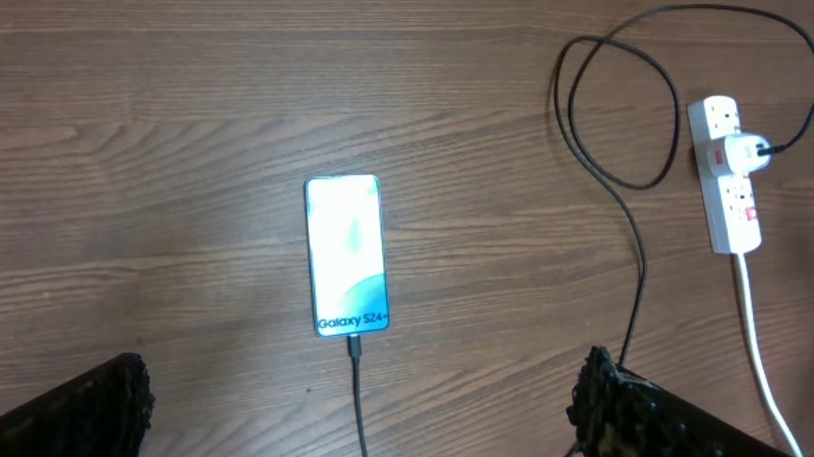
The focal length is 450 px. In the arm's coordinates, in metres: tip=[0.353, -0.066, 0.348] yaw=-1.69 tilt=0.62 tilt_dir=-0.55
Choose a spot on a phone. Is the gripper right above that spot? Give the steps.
Phone: at (343, 197)
Spot straight below the gripper: (262, 290)
Error right in the image ≈ 0.077 m
Error up in the image ≈ 0.093 m
Image right, in the arm's axes = (cos(yaw), sin(yaw)) = (cos(-1.69), sin(-1.69)) = (-0.119, -0.993)
Image up, in the arm's axes = (-sin(yaw), cos(yaw)) = (0.993, -0.119)
Move = error right · image right + error up · image up = 0.077 · (-0.119, -0.993) + 0.093 · (0.993, -0.119) = (0.083, -0.088) m
New position = tip + move = (0.353, -0.066) + (0.083, -0.088) = (0.436, -0.154) m
Length of the move = √(0.083² + (-0.088)²) = 0.121 m
Lined up (within 0.02 m)? 0.121 ≥ 0.02, so no
